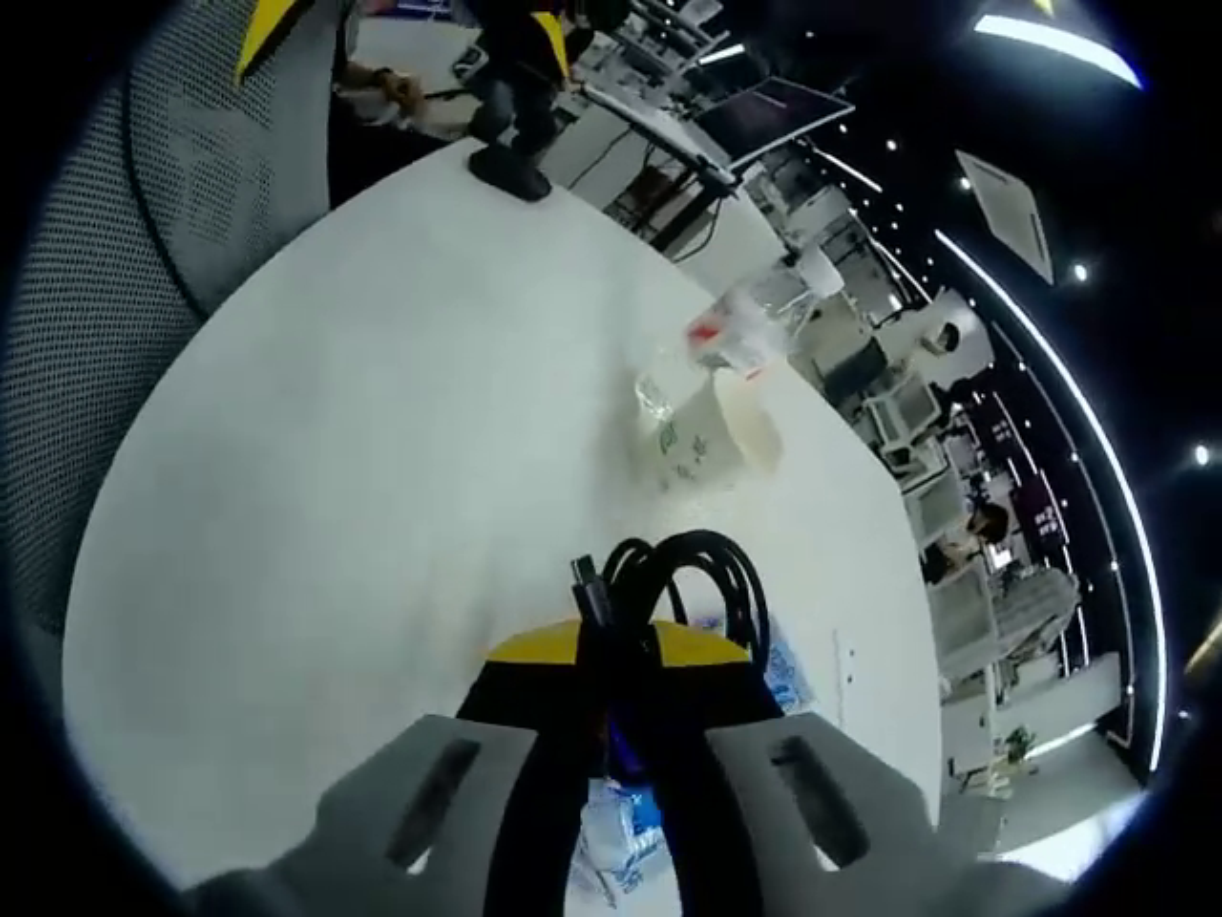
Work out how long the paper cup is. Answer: 8.0 centimeters
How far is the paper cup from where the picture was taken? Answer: 22.2 centimeters
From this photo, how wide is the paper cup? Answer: 5.7 centimeters
